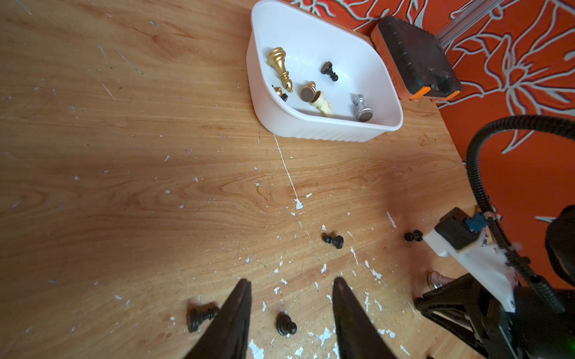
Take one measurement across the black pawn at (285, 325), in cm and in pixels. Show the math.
Actual span ≈ 2.1 cm
Edge pixels: (278, 317), (292, 334)
Span in pixels = sqrt((292 - 278)^2 + (334 - 317)^2) = 22 px
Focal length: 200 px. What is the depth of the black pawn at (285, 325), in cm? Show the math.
Depth = focal length * actual span / span in pixels = 200 * 2.1 / 22 = 19.1 cm
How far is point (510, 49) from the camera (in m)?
0.515
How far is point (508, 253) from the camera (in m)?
0.195
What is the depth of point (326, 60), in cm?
35.3
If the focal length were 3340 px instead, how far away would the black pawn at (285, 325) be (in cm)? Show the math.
Depth = focal length * actual span / span in pixels = 3340 * 2.1 / 22 = 318.8 cm
